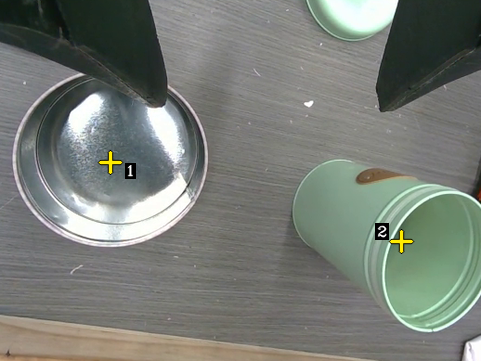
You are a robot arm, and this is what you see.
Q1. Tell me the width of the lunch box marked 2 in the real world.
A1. about 3.7 in

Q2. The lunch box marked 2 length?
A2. about 7.1 in

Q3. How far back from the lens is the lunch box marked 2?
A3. about 13.8 in

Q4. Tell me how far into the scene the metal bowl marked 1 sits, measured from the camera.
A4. about 12.6 in

